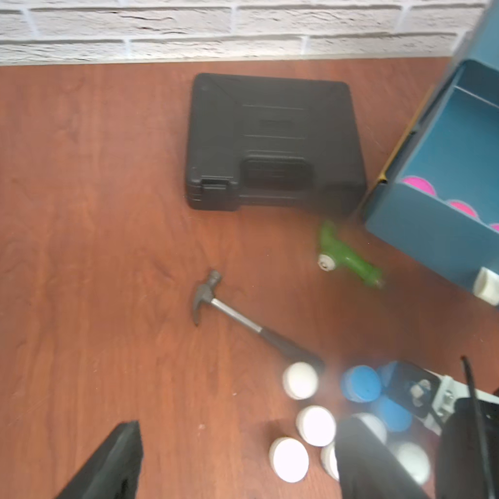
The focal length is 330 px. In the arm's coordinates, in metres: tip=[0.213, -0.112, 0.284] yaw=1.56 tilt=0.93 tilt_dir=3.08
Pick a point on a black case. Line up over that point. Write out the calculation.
Black case: pixel (274, 142)
Spot straight below the gripper: (223, 421)
Offset right in the image ≈ 0.059 m
Offset up in the image ≈ 0.302 m
Image right, in the arm's axes = (cos(yaw), sin(yaw)) = (cos(1.56), sin(1.56)) = (0.011, 1.000)
Image up, in the arm's axes = (-sin(yaw), cos(yaw)) = (-1.000, 0.011)
Move = offset right × image right + offset up × image up = 0.059 × (0.011, 1.000) + 0.302 × (-1.000, 0.011) = (-0.301, 0.062) m
Target = tip + move = (0.213, -0.112) + (-0.301, 0.062) = (-0.088, -0.050) m
Length of the move = √((-0.301)² + 0.062²) = 0.307 m
Lined up before the move (within 0.02 m)? 0.307 ≥ 0.02, so no
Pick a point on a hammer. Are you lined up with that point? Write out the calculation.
Hammer: pixel (236, 313)
Spot straight below the gripper: (223, 421)
Offset right in the image ≈ 0.014 m
Offset up in the image ≈ 0.106 m
Image right, in the arm's axes = (cos(yaw), sin(yaw)) = (cos(1.56), sin(1.56)) = (0.011, 1.000)
Image up, in the arm's axes = (-sin(yaw), cos(yaw)) = (-1.000, 0.011)
Move = offset right × image right + offset up × image up = 0.014 × (0.011, 1.000) + 0.106 × (-1.000, 0.011) = (-0.106, 0.015) m
Target = tip + move = (0.213, -0.112) + (-0.106, 0.015) = (0.107, -0.097) m
Length of the move = √((-0.106)² + 0.015²) = 0.107 m
Lined up (within 0.02 m)? 0.107 ≥ 0.02, so no
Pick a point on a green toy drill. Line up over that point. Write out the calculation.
Green toy drill: pixel (343, 260)
Spot straight below the gripper: (223, 421)
Offset right in the image ≈ 0.148 m
Offset up in the image ≈ 0.170 m
Image right, in the arm's axes = (cos(yaw), sin(yaw)) = (cos(1.56), sin(1.56)) = (0.011, 1.000)
Image up, in the arm's axes = (-sin(yaw), cos(yaw)) = (-1.000, 0.011)
Move = offset right × image right + offset up × image up = 0.148 × (0.011, 1.000) + 0.170 × (-1.000, 0.011) = (-0.168, 0.150) m
Target = tip + move = (0.213, -0.112) + (-0.168, 0.150) = (0.045, 0.038) m
Length of the move = √((-0.168)² + 0.150²) = 0.225 m
Lined up before the move (within 0.02 m)? 0.225 ≥ 0.02, so no
